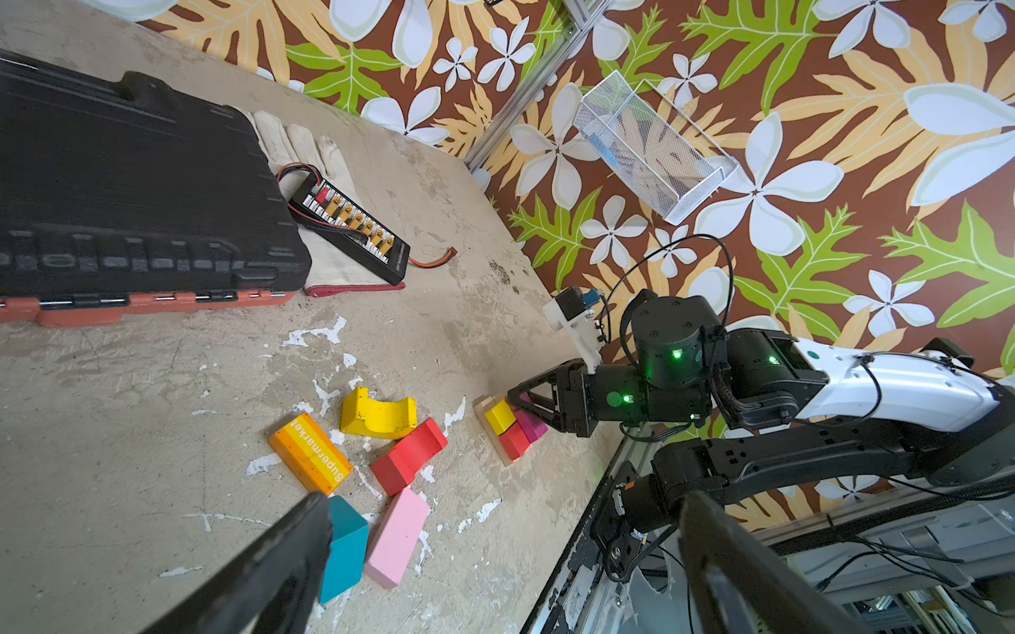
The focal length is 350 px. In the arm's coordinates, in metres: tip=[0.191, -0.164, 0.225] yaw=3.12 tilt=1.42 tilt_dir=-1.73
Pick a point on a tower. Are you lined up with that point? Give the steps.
Tower: pixel (508, 434)
Going straight down, the gripper lands: below the image
Error right in the image ~ 0.180 m
Error up in the image ~ 0.199 m
Image right, in the arm's axes = (cos(yaw), sin(yaw)) = (cos(3.12), sin(3.12)) = (-1.000, 0.022)
Image up, in the arm's axes = (-sin(yaw), cos(yaw)) = (-0.022, -1.000)
Move = error right * image right + error up * image up = 0.180 * (-1.000, 0.022) + 0.199 * (-0.022, -1.000) = (-0.184, -0.195) m
New position = tip + move = (0.191, -0.164) + (-0.184, -0.195) = (0.007, -0.359) m
Distance to move = sqrt((-0.184)**2 + (-0.195)**2) = 0.268 m
Lined up (within 0.02 m)? 0.268 >= 0.02, so no
